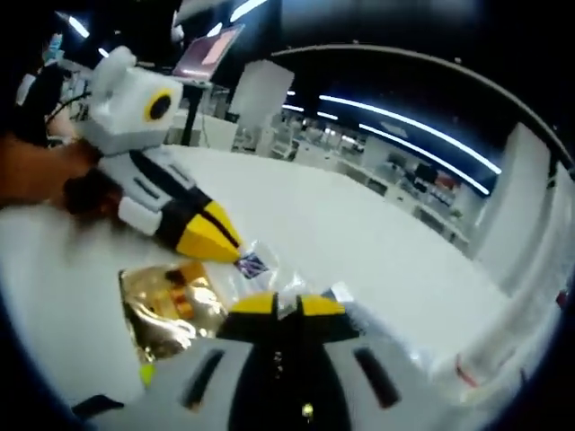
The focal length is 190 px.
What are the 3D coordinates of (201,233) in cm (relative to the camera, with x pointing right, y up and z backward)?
(-5.9, -1.5, -12.1)

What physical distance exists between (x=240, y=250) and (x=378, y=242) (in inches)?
9.66

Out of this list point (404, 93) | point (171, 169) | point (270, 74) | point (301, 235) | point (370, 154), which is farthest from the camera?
point (370, 154)

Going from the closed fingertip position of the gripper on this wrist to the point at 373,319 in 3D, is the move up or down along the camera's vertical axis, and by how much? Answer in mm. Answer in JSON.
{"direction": "down", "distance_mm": 35}

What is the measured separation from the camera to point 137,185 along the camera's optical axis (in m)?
0.10

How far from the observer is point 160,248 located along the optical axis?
0.12m

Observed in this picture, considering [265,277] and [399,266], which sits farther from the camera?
[399,266]

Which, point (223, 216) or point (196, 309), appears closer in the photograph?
point (196, 309)

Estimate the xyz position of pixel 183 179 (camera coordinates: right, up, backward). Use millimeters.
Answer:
(-91, 29, -148)

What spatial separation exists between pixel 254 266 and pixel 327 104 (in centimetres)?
544.5

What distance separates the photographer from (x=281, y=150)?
10.648ft

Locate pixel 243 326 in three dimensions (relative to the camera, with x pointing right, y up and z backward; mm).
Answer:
(-20, -53, -75)

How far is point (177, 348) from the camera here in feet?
0.22

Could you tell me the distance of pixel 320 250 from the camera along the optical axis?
20.9 centimetres

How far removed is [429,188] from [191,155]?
4.94 meters

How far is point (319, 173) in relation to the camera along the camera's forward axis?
0.70m

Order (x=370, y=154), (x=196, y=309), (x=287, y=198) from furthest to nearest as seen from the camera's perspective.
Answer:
(x=370, y=154) > (x=287, y=198) > (x=196, y=309)

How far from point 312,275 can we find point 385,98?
4.65 metres

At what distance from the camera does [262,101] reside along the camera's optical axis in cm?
395.9

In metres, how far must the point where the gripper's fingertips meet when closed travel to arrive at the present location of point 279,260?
0.05

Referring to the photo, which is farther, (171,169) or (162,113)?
(171,169)

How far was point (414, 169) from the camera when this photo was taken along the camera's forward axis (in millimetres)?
3900

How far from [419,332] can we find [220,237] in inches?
8.57

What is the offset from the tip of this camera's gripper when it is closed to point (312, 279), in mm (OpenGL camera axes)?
(12, -5, -33)

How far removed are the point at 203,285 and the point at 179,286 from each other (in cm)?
1.7

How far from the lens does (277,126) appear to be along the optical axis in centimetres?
363.2

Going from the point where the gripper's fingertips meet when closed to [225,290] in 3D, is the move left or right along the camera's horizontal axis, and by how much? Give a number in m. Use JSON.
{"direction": "left", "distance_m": 0.054}
